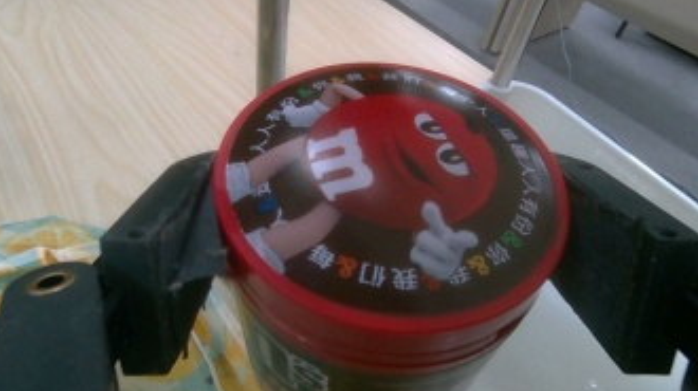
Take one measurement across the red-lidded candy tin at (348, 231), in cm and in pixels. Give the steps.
Real size ≈ 5.6 cm
Endpoints: (223, 231), (565, 231)
Apparent size = 565 − 223 = 342 px
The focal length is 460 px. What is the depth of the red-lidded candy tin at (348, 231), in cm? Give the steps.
Distance = focal length × real size / apparent size = 460 × 5.6 / 342 = 7.5 cm
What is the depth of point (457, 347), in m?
0.07
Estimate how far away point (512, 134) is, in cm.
9.0
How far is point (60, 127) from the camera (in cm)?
31.8
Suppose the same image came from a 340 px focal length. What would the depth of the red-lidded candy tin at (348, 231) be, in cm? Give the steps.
Distance = focal length × real size / apparent size = 340 × 5.6 / 342 = 5.6 cm
